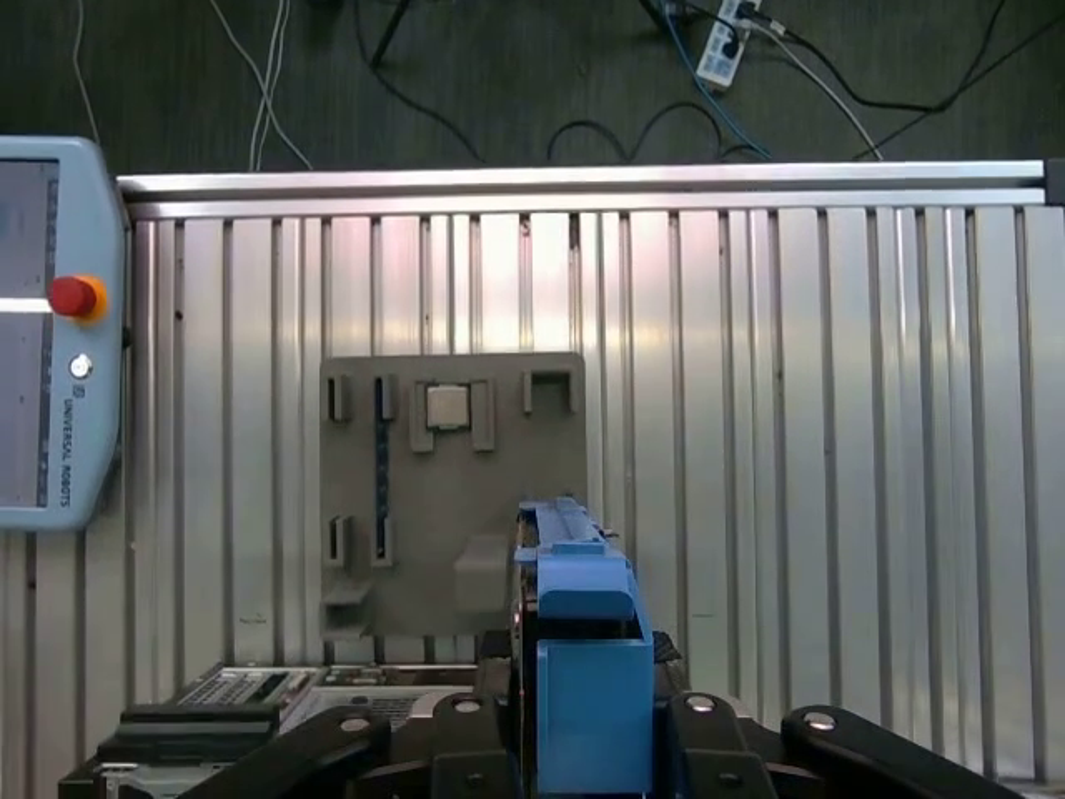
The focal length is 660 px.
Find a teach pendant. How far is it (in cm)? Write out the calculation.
Pixel: (50, 333)
Edge pixels: (64, 137), (64, 530)
Size in the image = 530 - 137 = 393 px
Real size ≈ 29.4 cm
Depth = focal length * real size / size in the image = 660 * 29.4 / 393 = 49.4 cm
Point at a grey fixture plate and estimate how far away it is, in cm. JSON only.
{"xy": [451, 501], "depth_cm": 51.4}
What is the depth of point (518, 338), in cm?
52.8
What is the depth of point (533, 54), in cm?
139.1
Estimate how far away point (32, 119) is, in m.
1.40
